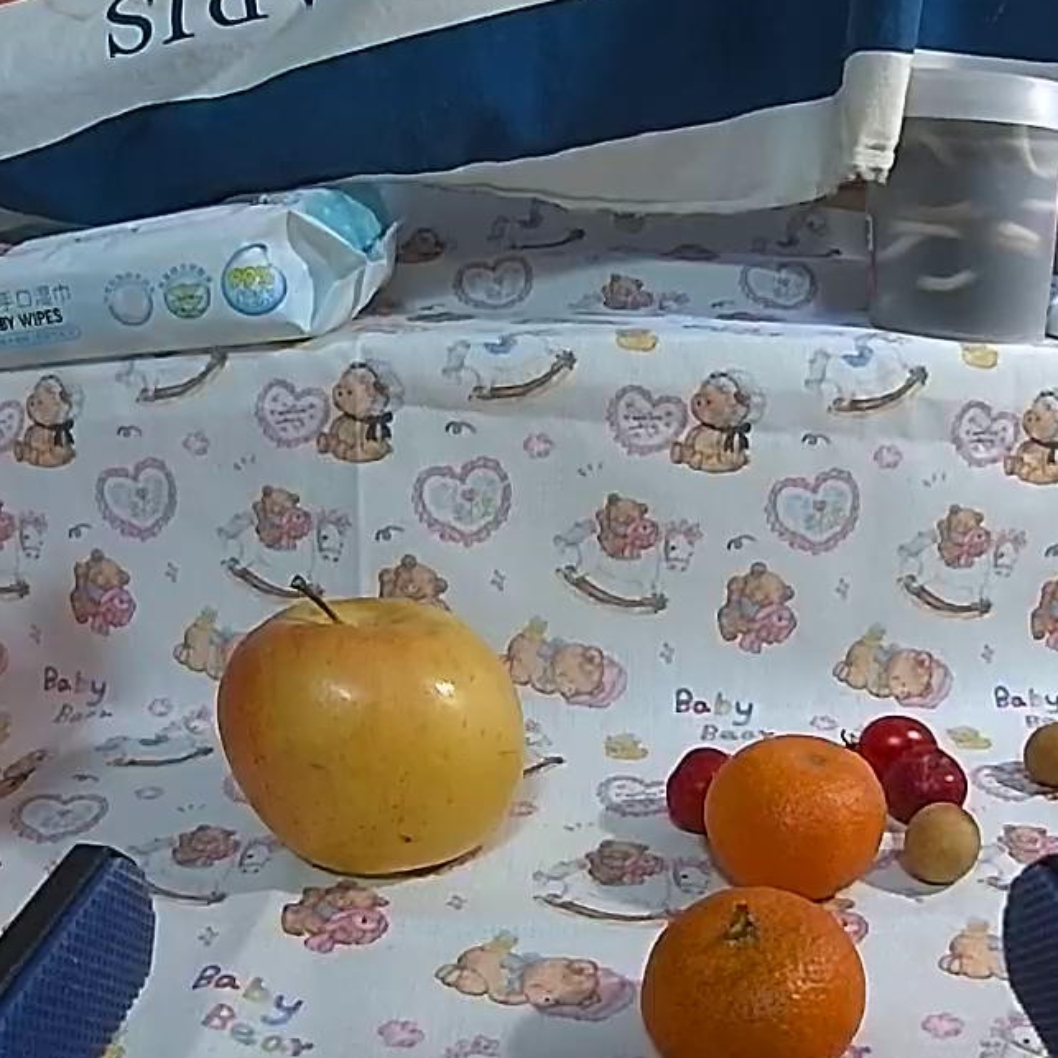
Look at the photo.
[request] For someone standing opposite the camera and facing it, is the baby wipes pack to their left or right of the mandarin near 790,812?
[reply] right
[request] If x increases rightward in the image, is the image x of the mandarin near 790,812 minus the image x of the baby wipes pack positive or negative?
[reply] positive
